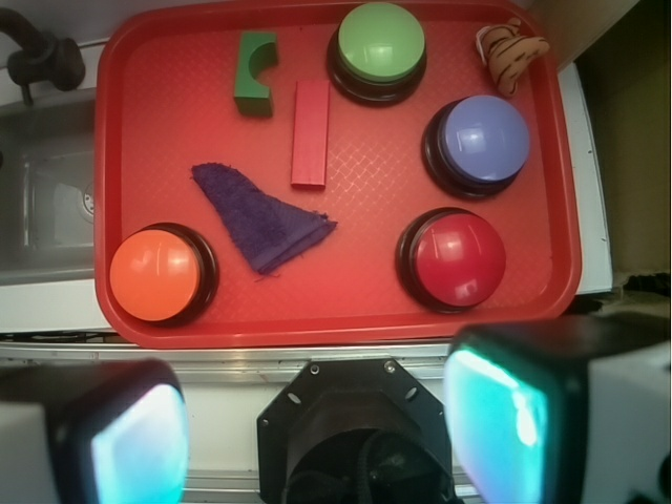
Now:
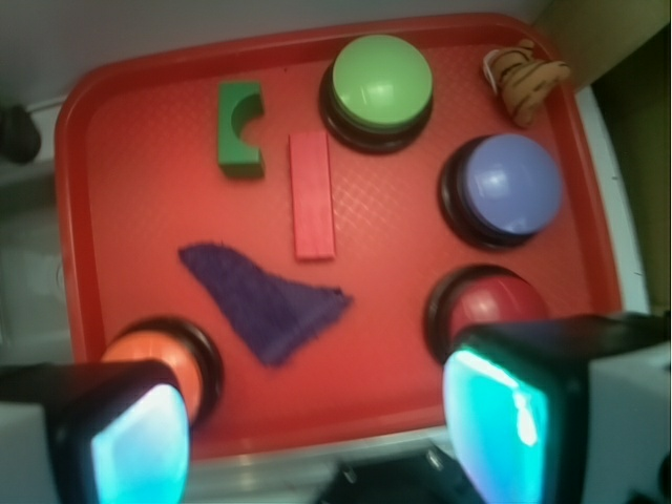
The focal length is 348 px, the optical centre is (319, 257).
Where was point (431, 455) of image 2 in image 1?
[388, 365]
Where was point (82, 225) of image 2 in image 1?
[114, 141]
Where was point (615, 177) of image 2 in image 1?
[591, 151]
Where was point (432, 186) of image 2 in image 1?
[417, 138]
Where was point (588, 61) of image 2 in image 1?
[569, 40]
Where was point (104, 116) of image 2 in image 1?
[143, 54]
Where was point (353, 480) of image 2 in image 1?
[316, 371]
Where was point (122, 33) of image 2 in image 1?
out of view
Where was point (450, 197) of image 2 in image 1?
[431, 147]
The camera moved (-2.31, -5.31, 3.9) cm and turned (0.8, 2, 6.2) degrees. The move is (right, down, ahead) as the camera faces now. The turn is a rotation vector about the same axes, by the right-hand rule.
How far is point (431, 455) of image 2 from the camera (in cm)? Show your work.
Same point in image 1: (388, 365)
Lens distortion: too large to triangulate
Depth: about 22.9 cm
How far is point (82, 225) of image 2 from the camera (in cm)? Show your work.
Same point in image 1: (114, 141)
Lens distortion: too large to triangulate
Depth: about 25.0 cm
